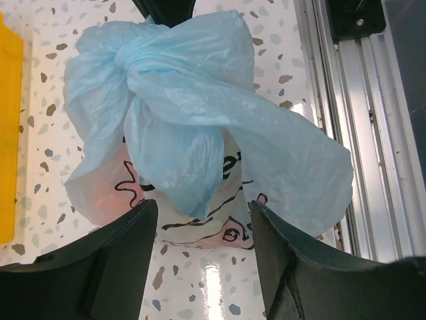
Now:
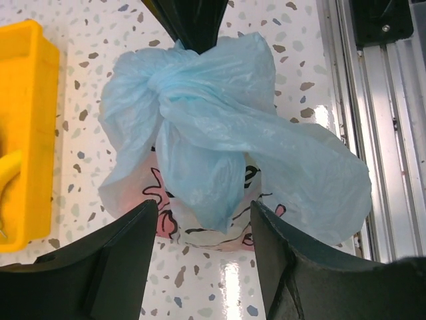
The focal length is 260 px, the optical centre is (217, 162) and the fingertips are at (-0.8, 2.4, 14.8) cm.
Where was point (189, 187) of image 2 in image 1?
[162, 169]
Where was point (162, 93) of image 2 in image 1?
[130, 68]
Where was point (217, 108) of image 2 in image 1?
[192, 79]
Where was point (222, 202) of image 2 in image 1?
[199, 183]
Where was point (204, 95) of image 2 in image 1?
[177, 66]
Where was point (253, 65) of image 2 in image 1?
[230, 41]
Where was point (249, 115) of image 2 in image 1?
[228, 87]
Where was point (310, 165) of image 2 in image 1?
[294, 142]
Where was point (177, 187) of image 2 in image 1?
[148, 170]
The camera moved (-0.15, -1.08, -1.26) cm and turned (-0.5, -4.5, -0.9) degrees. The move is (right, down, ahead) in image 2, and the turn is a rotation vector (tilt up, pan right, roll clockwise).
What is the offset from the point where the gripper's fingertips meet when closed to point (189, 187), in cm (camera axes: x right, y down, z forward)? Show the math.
Same point in image 1: (162, 169)
Lens distortion: small
Corrected for the turn = (162, 169) rotated by (0.5, 4.5, 0.9) degrees = (183, 166)
Disparity in y = 166 − 187 = -21 px
Pixels from centre = 166 − 162 = 4 px
Depth = (focal length × move down − pixels from centre × move ahead) / disparity = (260 × (-1.08) − 4 × (-1.26)) / (-21) = (-280.8 − (-5.04)) / (-21) = -275.76 / (-21) = 13.1 cm
Right of the camera = (x − centre x) × depth / focal length = (189 − 217) × 13.1 / 260 = -1.4 cm
Down from the camera = (y − centre y) × depth / focal length = (187 − 162) × 13.1 / 260 = 1.3 cm
Offset = (right, down, depth) − fingertips = (-1.4, 1.3, 13.1) − (-0.8, 2.4, 14.8) = (-0.6, -1.1, -1.7) cm
Between the fingers? no
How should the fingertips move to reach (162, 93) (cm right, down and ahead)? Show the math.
Same point in image 1: (130, 68)
Lens distortion: small
Corrected for the turn = (130, 68) rotated by (0.5, 4.5, 0.9) degrees = (153, 66)
Disparity in y = 66 − 93 = -27 px
Pixels from centre = 66 − 162 = -96 px
Depth = (focal length × move down − pixels from centre × move ahead) / disparity = (260 × (-1.08) − (-96) × (-1.26)) / (-27) = (-280.8 − 120.96) / (-27) = -401.76 / (-27) = 14.9 cm
Right of the camera = (x − centre x) × depth / focal length = (162 − 217) × 14.9 / 260 = -3.2 cm
Down from the camera = (y − centre y) × depth / focal length = (93 − 162) × 14.9 / 260 = -4.0 cm
Offset = (right, down, depth) − fingertips = (-3.2, -4.0, 14.9) − (-0.8, 2.4, 14.8) = (-2.4, -6.4, 0.1) cm
Between the fingers? no
